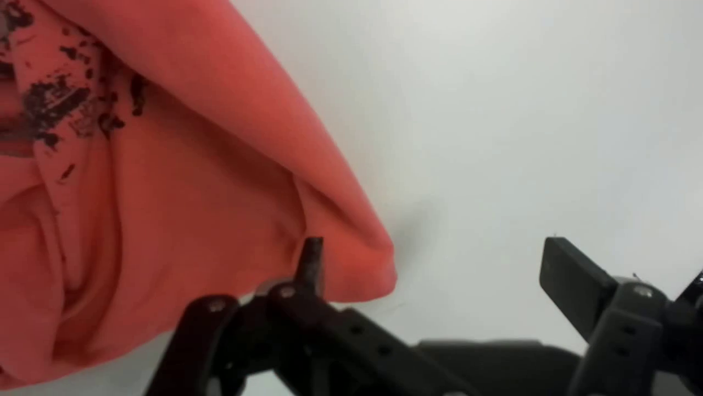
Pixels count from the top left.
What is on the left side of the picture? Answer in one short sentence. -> It is a piece of red-orange cloth with dark markings.
How far is the spot at (475, 160) located from the spot at pixel (197, 181)? Tell me briefly. -> My estimate is 14.9cm.
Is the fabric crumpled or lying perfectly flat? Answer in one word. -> Crumpled
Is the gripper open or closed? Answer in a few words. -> It is open.
